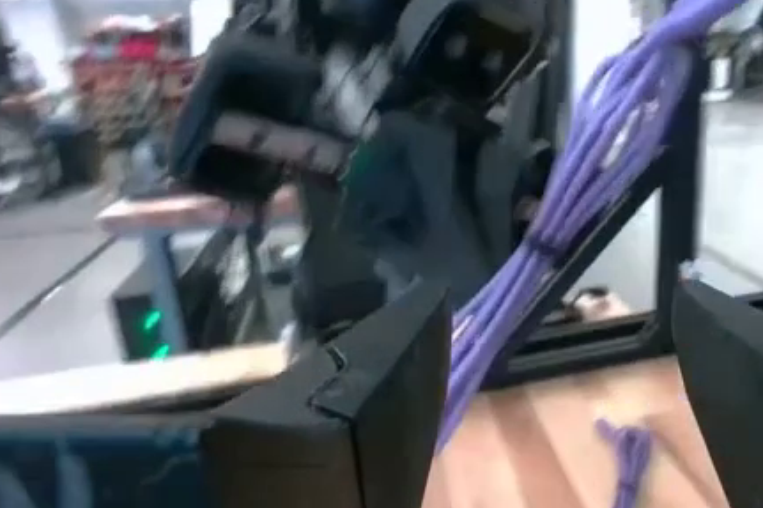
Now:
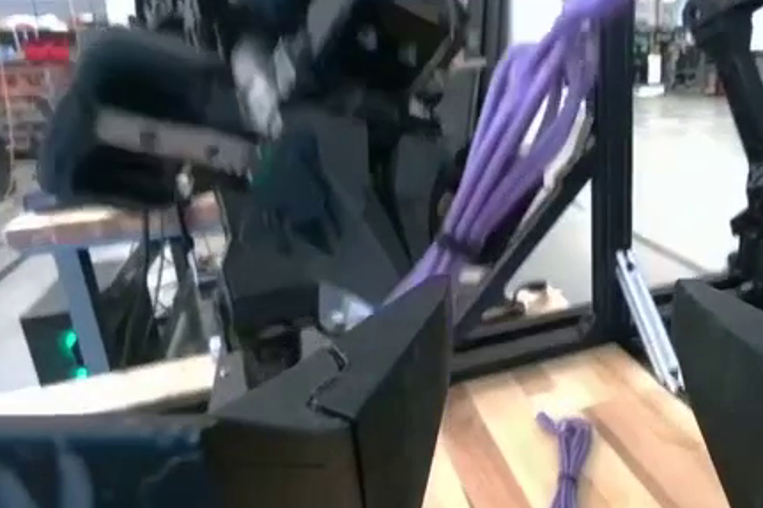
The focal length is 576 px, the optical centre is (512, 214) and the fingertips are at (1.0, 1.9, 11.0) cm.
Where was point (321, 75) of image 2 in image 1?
[411, 81]
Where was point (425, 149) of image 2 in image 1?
[507, 154]
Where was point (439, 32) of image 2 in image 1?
[525, 42]
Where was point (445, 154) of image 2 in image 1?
[521, 159]
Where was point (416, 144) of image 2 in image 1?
[498, 149]
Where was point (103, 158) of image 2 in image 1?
[214, 156]
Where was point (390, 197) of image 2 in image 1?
[474, 199]
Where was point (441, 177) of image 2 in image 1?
[521, 181]
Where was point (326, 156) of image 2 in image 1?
[415, 159]
